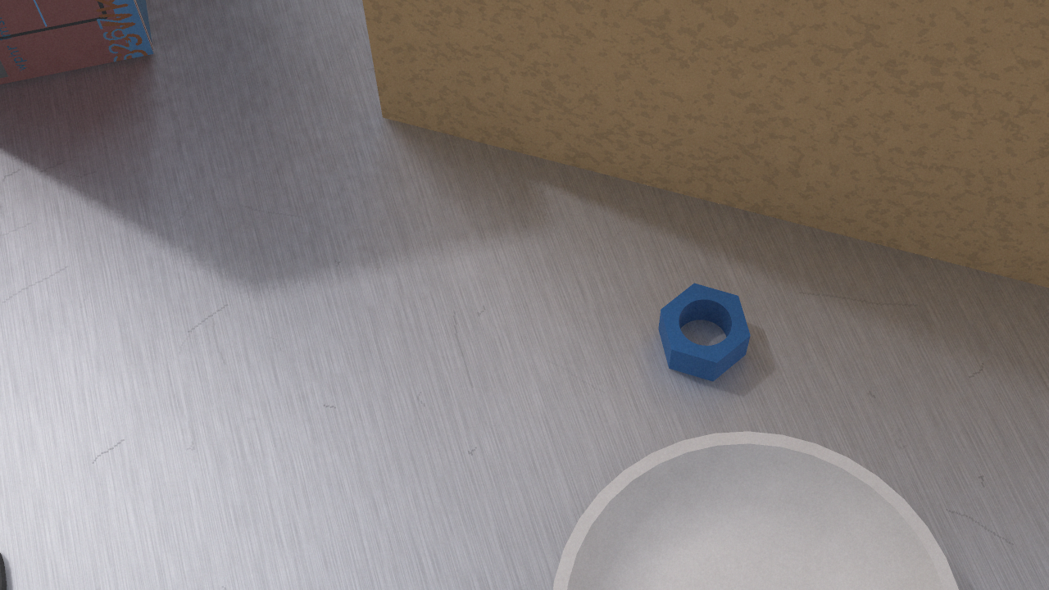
The scene depth at the nut at [710, 310] is 35.6cm.
The range from the camera to point [1028, 496] is 33.6cm.
Point [974, 120] lies at roughly 32.0cm from the camera.
Comparing point [804, 73] with point [15, 52], the nearer to the camera is point [804, 73].
